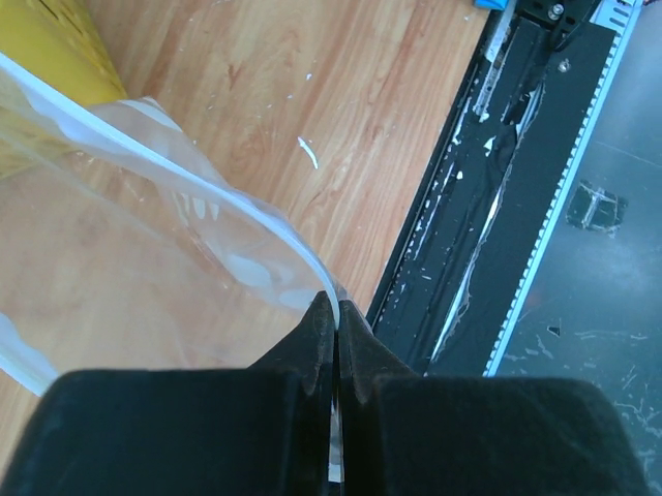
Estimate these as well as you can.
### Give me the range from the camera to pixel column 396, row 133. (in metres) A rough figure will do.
0.39 metres

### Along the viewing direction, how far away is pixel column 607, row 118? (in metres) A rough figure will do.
0.40 metres

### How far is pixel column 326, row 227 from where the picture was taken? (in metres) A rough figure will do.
0.39 metres

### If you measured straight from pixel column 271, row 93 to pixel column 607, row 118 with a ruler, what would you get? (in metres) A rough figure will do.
0.34 metres

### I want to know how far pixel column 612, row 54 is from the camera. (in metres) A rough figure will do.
0.40 metres

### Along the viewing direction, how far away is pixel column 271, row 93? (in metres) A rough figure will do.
0.38 metres

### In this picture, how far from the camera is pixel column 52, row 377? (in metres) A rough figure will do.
0.37 metres

